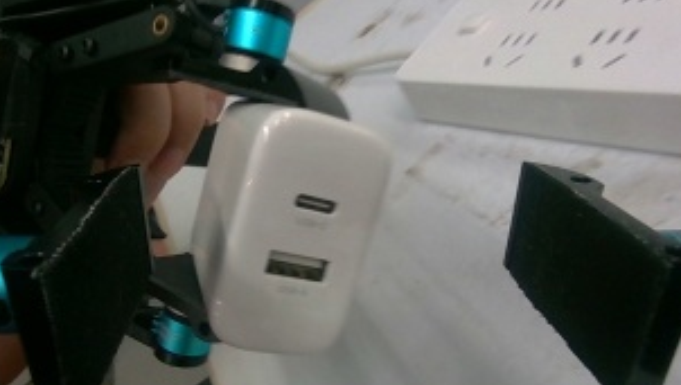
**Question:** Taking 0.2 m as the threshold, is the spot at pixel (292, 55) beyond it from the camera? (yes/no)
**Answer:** Yes

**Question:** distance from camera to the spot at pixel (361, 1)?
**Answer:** Around 0.464 m

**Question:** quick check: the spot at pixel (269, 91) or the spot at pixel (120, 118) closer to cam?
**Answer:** The spot at pixel (269, 91)

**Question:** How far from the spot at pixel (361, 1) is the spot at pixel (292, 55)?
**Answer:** Around 0.081 m

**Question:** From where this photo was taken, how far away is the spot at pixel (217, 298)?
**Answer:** Around 0.109 m

